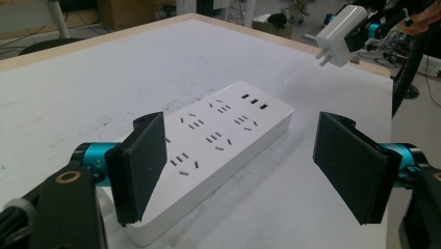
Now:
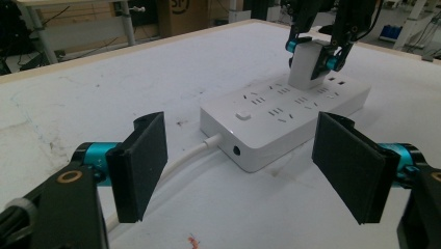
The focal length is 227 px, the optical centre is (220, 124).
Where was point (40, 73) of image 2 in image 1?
out of view
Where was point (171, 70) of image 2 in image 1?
[74, 91]
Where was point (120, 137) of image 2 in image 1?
out of view
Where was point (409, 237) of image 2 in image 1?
on the gripper
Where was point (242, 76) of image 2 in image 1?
[162, 95]
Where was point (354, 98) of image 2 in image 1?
[274, 127]
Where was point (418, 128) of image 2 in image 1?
hidden
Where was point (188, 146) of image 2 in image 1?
hidden
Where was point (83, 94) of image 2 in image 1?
out of view
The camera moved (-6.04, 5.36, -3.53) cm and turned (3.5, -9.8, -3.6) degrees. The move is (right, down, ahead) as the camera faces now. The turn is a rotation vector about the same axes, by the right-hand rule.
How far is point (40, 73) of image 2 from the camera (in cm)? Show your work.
Match in image 1: out of view, so can't triangulate
Estimated depth ≈ 35.3 cm
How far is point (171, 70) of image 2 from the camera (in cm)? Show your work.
Match in image 1: (74, 91)
Lens distortion: small
Without the rotation = (74, 91) rotated by (-3.5, 9.8, 3.6) degrees = (126, 100)
Parallax in x = 126 − 171 = -45 px
Pixels from centre = 126 − 220 = -94 px
Depth = (focal length × move right − pixels from centre × move ahead) / parallax = (227 × (-6.04) − (-94) × (-3.53)) / (-45) = (-1371.08 − 331.82) / (-45) = -1702.9 / (-45) = 37.8 cm
